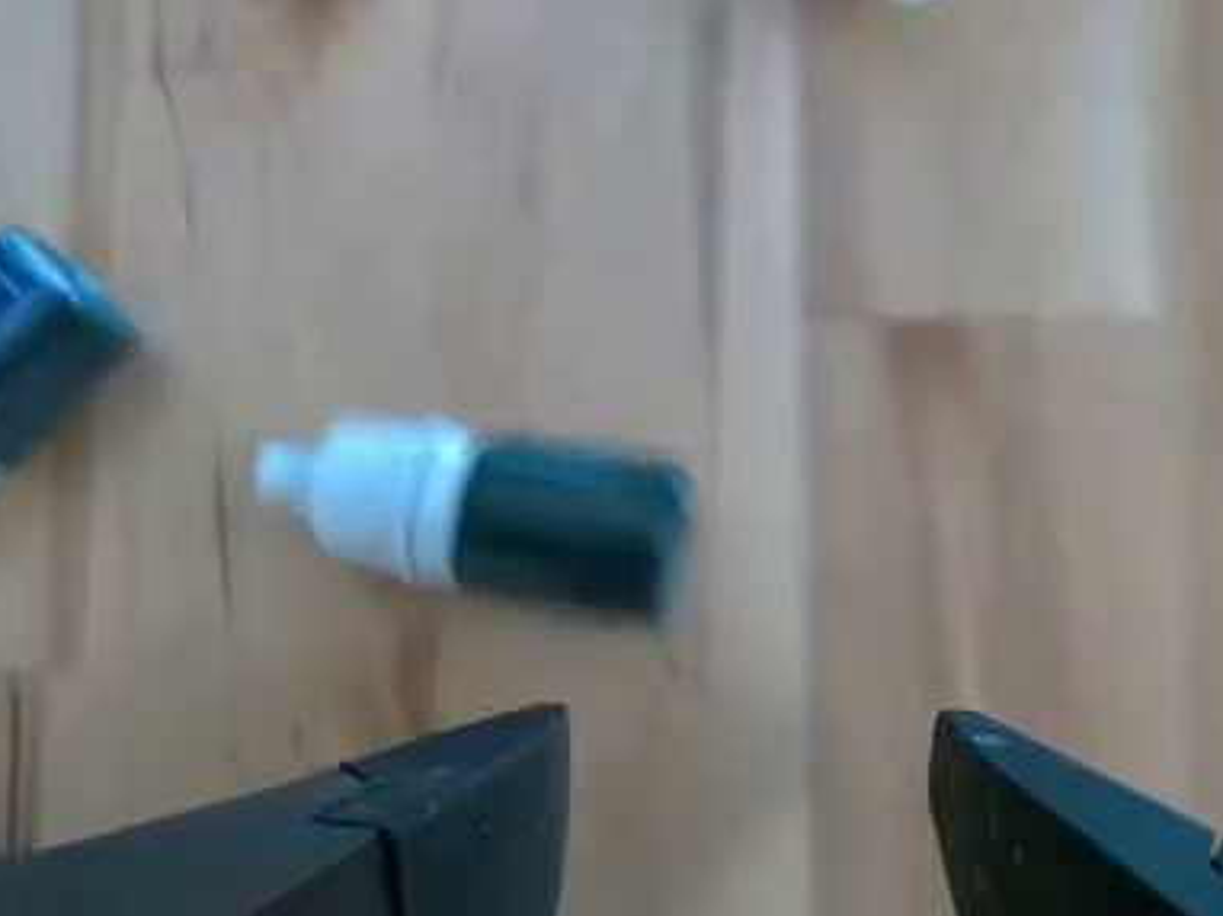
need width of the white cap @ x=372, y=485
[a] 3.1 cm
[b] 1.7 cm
b
